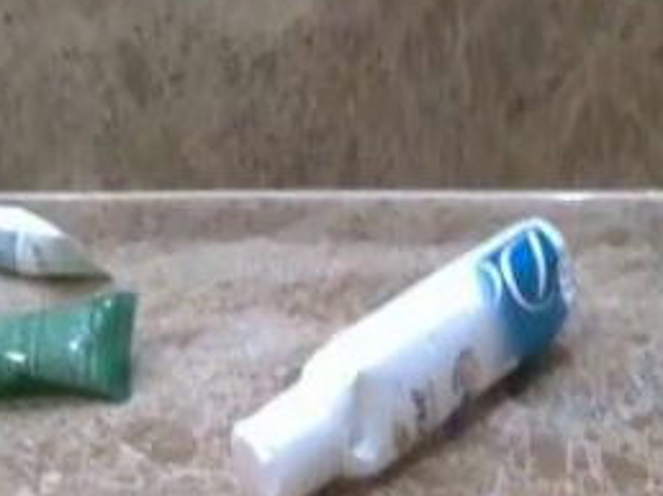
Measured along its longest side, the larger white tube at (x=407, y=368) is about 14.0 centimetres.
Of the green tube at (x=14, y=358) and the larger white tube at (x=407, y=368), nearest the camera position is the larger white tube.
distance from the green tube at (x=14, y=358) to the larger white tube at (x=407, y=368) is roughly 16.8 centimetres
